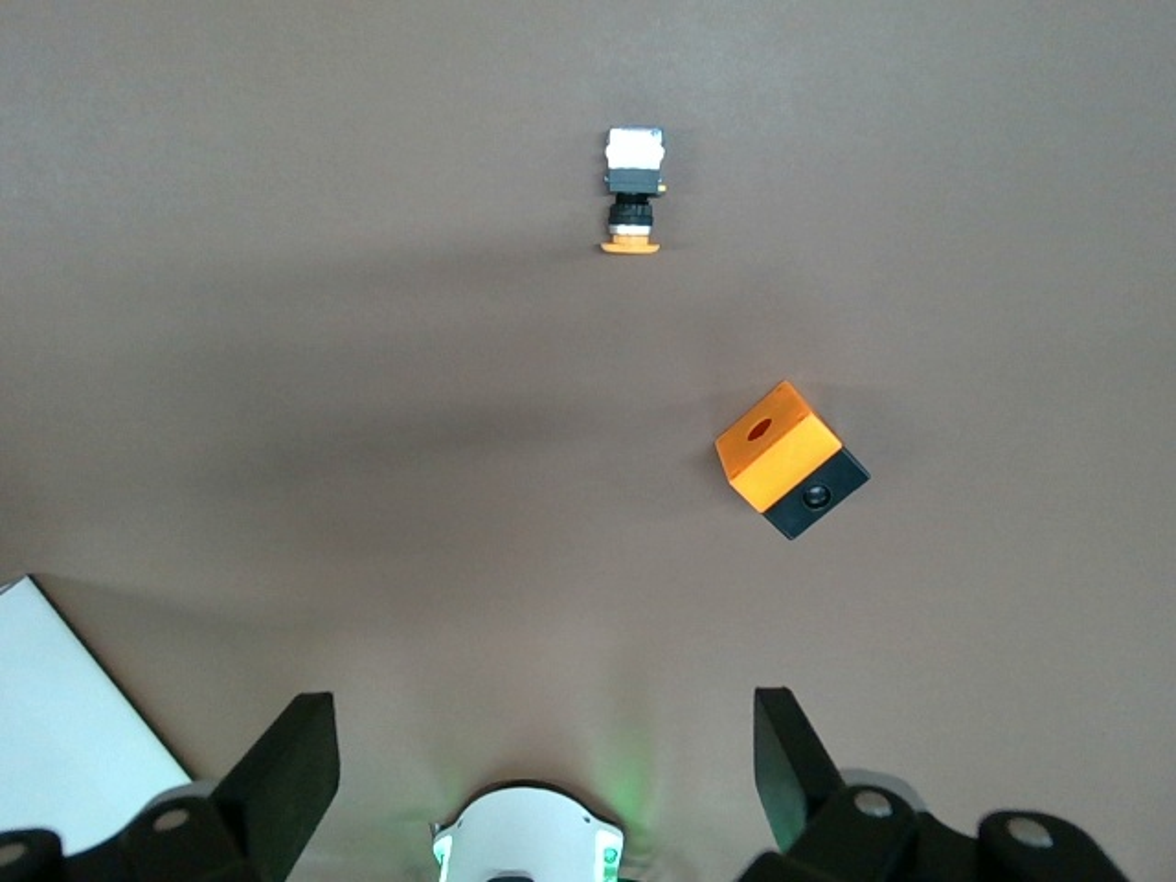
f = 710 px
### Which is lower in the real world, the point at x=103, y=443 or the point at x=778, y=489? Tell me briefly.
The point at x=103, y=443 is lower.

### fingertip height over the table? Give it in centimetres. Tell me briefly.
The drop is 37.8 cm.

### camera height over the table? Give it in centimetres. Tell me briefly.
The camera is at 50.6 cm.

